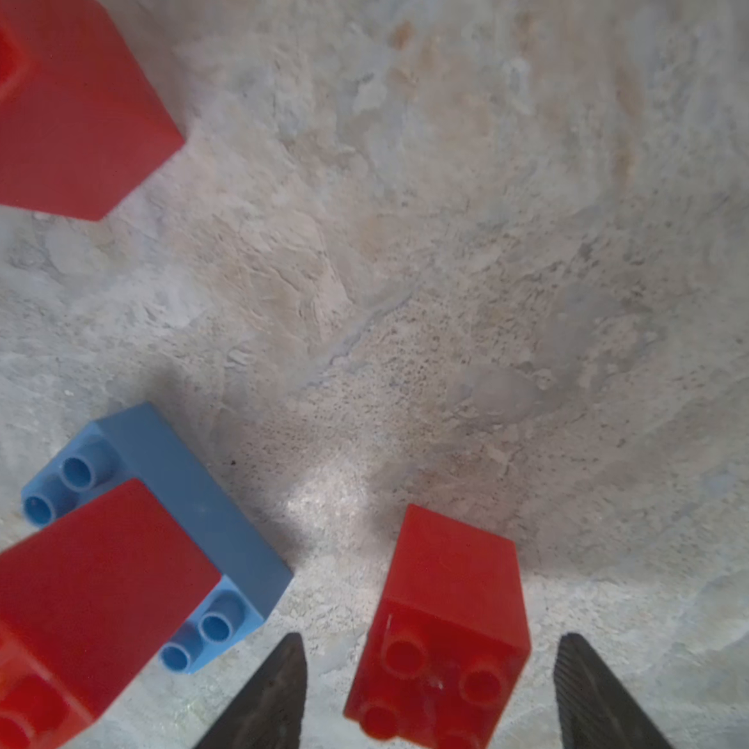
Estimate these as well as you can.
In the wrist cam, what up/down offset separates the end effector's pointing axis from the red brick at (448, 638)? Use cm. Reply in plain English.

The gripper's vertical error to the red brick at (448, 638), expressed in its own frame, is 1.1 centimeters up.

In this image, how far are the gripper's fingertips from the light blue brick at (210, 504)? Use cm. Reply in plain English.

From the end effector fingertips to the light blue brick at (210, 504) it is 7.0 centimeters.

Is the red brick at (448, 638) left or right of the gripper, and by how much? Use cm. Reply in plain English.

The arm's lateral step to align the jaws with the red brick at (448, 638) is 0.2 centimeters right.

